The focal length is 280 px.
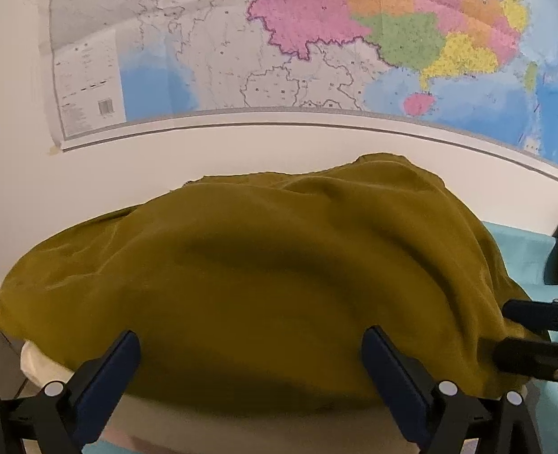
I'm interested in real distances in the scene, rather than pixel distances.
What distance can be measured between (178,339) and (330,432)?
0.091 m

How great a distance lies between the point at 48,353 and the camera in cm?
13.0

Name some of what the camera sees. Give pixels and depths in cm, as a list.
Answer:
- wall map (294, 34): 26.1 cm

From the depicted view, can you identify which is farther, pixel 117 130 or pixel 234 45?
pixel 117 130

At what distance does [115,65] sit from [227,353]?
390 millimetres

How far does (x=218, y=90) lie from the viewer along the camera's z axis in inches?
12.08

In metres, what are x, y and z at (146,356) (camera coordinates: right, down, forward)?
(-0.068, 0.067, 0.120)

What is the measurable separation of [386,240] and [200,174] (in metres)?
0.288

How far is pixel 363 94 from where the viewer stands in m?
0.288

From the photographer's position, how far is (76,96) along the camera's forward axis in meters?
0.311

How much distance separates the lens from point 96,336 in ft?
0.431

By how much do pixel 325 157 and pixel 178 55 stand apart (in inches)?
8.98

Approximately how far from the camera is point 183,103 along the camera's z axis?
31.9 cm

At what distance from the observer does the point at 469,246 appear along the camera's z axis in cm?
15.7

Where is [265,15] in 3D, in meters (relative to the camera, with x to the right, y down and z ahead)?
(-0.006, -0.246, 0.249)

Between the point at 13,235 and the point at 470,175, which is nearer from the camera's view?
the point at 470,175

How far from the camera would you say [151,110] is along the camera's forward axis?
32.6 cm
